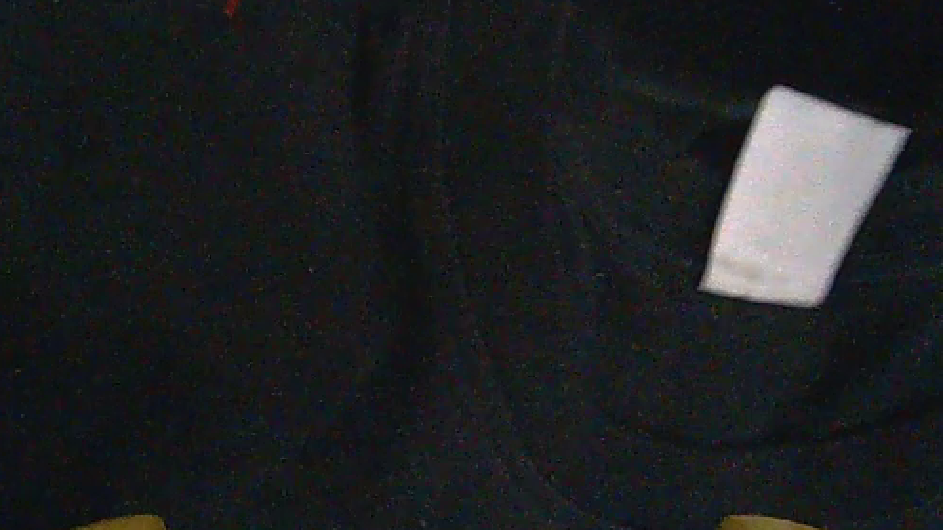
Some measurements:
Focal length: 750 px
Q1. Can you see the white neck label?
A1. yes

